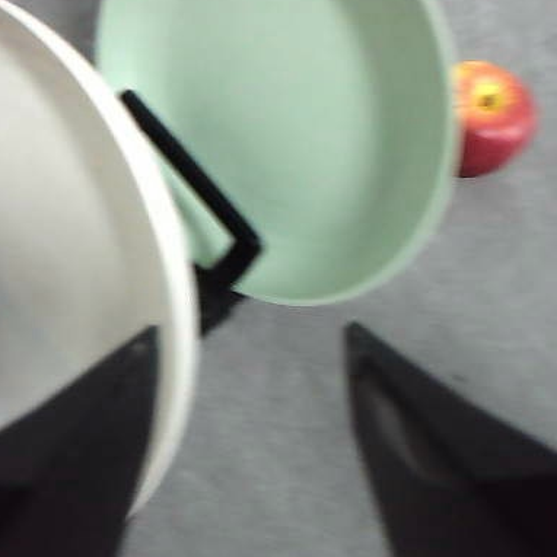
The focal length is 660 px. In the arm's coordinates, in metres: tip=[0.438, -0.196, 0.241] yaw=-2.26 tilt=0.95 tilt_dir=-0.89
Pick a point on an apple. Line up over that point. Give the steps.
Apple: at (493, 118)
Spot straight below the gripper: (191, 428)
Offset right in the image: about 0.205 m
Offset up in the image: about 0.230 m
Image right, in the arm's axes = (cos(yaw), sin(yaw)) = (cos(-2.26), sin(-2.26)) = (-0.636, -0.772)
Image up, in the arm's axes = (-sin(yaw), cos(yaw)) = (0.772, -0.636)
Move = offset right * image right + offset up * image up = 0.205 * (-0.636, -0.772) + 0.230 * (0.772, -0.636) = (0.047, -0.305) m
Target = tip + move = (0.438, -0.196) + (0.047, -0.305) = (0.485, -0.501) m
Distance to move = sqrt(0.047^2 + (-0.305)^2) = 0.309 m
Lined up before moving (within 0.02 m)? 0.309 >= 0.02, so no
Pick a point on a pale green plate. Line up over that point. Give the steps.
Pale green plate: at (280, 80)
Spot straight below the gripper: (191, 428)
Offset right in the image: about 0.042 m
Offset up in the image: about 0.175 m
Image right, in the arm's axes = (cos(yaw), sin(yaw)) = (cos(-2.26), sin(-2.26)) = (-0.636, -0.772)
Image up, in the arm's axes = (-sin(yaw), cos(yaw)) = (0.772, -0.636)
Move = offset right * image right + offset up * image up = 0.042 * (-0.636, -0.772) + 0.175 * (0.772, -0.636) = (0.108, -0.144) m
Target = tip + move = (0.438, -0.196) + (0.108, -0.144) = (0.546, -0.340) m
Distance to move = sqrt(0.108^2 + (-0.144)^2) = 0.180 m
Lined up before moving (within 0.02 m)? 0.180 >= 0.02, so no
